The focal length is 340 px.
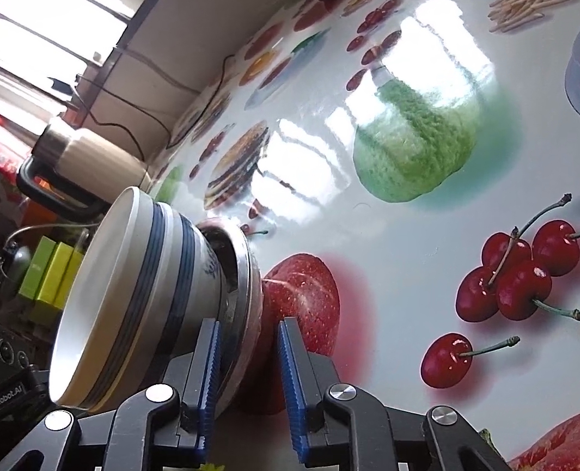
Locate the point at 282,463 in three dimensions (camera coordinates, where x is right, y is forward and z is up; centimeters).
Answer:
(0.0, 11.9, -9.6)

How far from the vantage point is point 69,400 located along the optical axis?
0.326 ft

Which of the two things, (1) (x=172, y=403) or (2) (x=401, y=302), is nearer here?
(1) (x=172, y=403)

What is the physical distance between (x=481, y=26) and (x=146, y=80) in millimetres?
707

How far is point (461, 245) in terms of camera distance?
0.113 meters

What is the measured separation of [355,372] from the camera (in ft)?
0.397

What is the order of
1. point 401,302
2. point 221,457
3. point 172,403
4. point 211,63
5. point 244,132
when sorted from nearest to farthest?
point 172,403, point 401,302, point 221,457, point 244,132, point 211,63

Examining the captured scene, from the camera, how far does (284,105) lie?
0.288m

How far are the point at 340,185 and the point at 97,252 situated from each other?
0.153 metres

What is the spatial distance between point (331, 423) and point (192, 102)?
728mm

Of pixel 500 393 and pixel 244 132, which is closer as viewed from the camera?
pixel 500 393

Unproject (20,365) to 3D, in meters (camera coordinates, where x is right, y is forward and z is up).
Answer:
(-0.228, 0.203, -0.113)

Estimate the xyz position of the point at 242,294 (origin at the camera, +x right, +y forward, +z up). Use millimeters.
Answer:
(-19, 134, -24)

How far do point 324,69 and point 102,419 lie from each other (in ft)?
0.934

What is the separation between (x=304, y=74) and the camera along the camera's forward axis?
291 mm

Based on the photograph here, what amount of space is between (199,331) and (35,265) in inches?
27.70

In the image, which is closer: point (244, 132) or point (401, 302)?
point (401, 302)

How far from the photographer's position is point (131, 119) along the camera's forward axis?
716mm

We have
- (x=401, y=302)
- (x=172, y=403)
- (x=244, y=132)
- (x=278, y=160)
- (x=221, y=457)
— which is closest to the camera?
(x=172, y=403)

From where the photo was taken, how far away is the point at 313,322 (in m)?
0.150

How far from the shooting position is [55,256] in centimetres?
61.0

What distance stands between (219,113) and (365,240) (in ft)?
1.218

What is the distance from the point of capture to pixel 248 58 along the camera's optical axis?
495mm
